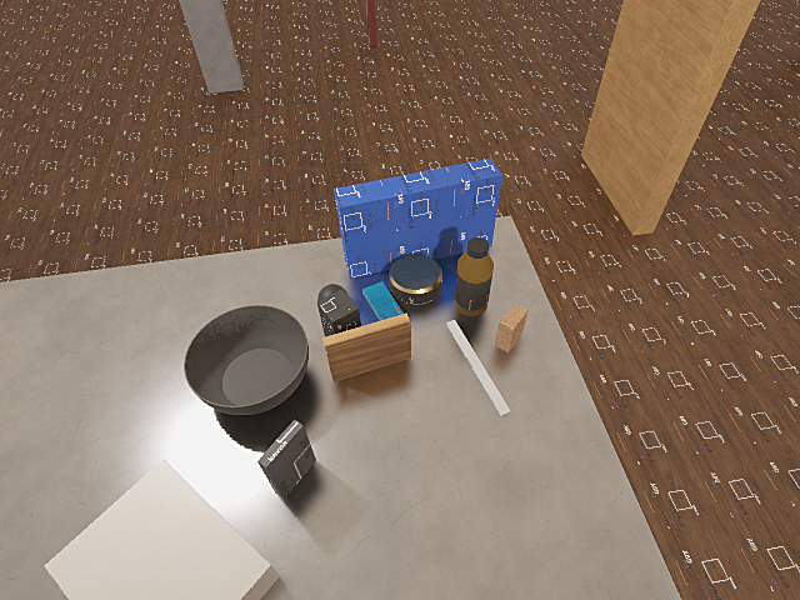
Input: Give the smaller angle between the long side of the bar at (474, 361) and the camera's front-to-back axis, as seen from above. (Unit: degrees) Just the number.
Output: 21
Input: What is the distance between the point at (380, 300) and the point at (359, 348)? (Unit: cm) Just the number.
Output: 13.5
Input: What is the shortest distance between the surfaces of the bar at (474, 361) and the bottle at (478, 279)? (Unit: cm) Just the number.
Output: 1.9
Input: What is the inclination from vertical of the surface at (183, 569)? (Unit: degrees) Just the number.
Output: 90
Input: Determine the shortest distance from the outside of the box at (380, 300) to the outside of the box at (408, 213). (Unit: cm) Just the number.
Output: 3.3
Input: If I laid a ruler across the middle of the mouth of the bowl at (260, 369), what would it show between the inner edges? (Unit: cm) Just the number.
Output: 15.9
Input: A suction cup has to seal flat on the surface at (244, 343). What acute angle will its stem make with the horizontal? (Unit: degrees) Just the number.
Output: 44
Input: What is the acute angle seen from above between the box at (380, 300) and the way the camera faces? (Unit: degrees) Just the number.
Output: 25
